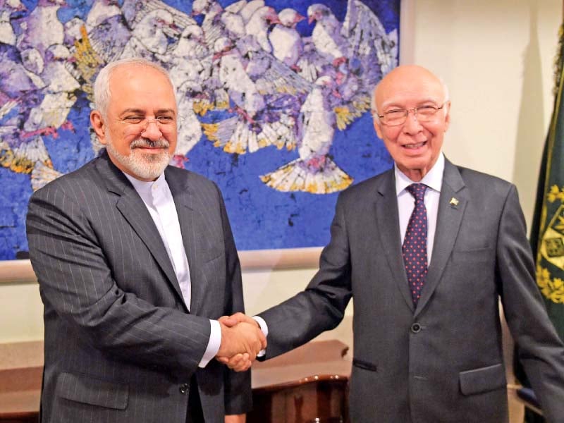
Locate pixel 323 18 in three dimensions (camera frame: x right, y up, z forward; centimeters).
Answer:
(19, 86, 264)

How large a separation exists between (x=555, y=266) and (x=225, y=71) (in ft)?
5.58

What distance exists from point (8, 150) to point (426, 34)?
6.23 ft

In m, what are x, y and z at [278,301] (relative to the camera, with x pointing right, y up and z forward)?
(-0.02, -0.41, 2.71)

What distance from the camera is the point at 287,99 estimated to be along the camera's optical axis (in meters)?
2.63

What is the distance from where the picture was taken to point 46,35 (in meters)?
2.27

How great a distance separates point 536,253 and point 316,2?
155cm

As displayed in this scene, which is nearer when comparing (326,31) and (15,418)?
(15,418)

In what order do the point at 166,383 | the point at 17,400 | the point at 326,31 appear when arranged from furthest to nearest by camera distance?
the point at 326,31
the point at 17,400
the point at 166,383

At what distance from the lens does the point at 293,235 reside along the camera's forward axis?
271cm

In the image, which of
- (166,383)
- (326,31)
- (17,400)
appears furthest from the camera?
(326,31)

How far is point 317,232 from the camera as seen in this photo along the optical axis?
9.00 feet

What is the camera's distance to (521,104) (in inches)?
116

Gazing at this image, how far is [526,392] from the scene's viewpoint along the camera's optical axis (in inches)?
90.7

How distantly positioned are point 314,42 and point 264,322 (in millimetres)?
1307

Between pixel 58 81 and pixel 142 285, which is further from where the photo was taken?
pixel 58 81

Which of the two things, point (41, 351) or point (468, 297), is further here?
point (41, 351)

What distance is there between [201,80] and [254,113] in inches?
10.5

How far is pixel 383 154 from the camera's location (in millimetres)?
2818

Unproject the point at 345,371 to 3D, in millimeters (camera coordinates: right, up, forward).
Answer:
(255, -641, 2355)

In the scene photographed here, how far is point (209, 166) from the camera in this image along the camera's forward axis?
255 centimetres

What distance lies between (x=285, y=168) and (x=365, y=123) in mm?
447

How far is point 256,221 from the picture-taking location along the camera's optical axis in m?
2.64
